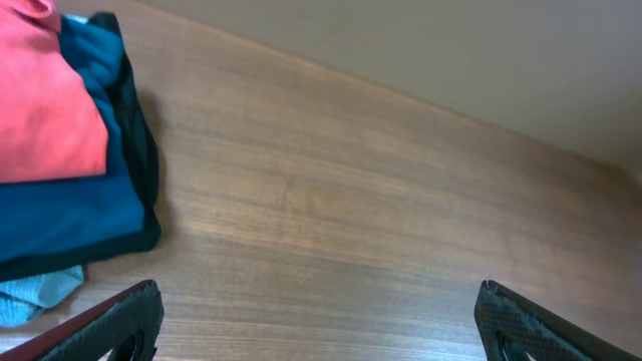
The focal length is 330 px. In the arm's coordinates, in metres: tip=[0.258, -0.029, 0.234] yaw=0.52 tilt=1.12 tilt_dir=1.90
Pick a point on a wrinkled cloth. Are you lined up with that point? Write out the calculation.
Wrinkled cloth: at (63, 215)
Where the gripper would land if lowered vertically: below the picture
Error right in the picture ~ -0.133 m
Error up in the picture ~ 0.084 m
Picture right, in the arm's axes = (cos(yaw), sin(yaw)) = (cos(0.52), sin(0.52)) = (0.868, 0.497)
Picture up, in the arm's axes = (-sin(yaw), cos(yaw)) = (-0.497, 0.868)
Move = error right * picture right + error up * picture up = -0.133 * (0.868, 0.497) + 0.084 * (-0.497, 0.868) = (-0.157, 0.007) m
New position = tip + move = (0.258, -0.029) + (-0.157, 0.007) = (0.101, -0.022) m
Length of the move = sqrt((-0.157)**2 + 0.007**2) = 0.157 m
Lined up (within 0.02 m)? 0.157 >= 0.02, so no
